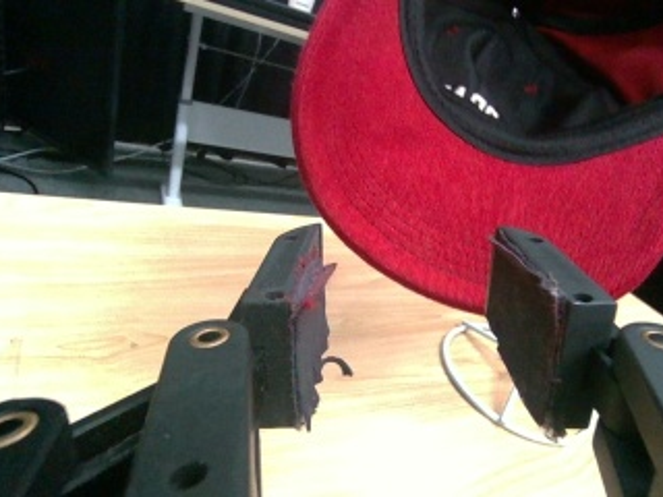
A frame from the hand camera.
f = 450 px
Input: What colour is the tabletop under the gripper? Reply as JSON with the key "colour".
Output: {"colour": "light brown"}
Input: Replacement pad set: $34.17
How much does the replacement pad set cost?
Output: $34.17
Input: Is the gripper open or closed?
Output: The gripper is open.
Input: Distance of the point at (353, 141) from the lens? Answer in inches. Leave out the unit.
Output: 7.3
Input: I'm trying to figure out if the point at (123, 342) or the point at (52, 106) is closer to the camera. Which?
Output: point at (123, 342)
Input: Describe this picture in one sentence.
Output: A black gripper with worn pads is held over a wooden table, with a red cap in front of it and a white wire-like object on the table.
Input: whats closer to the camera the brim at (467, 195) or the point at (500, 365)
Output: brim at (467, 195)
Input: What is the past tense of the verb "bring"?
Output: Brought
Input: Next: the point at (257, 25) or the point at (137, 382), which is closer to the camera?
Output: point at (137, 382)
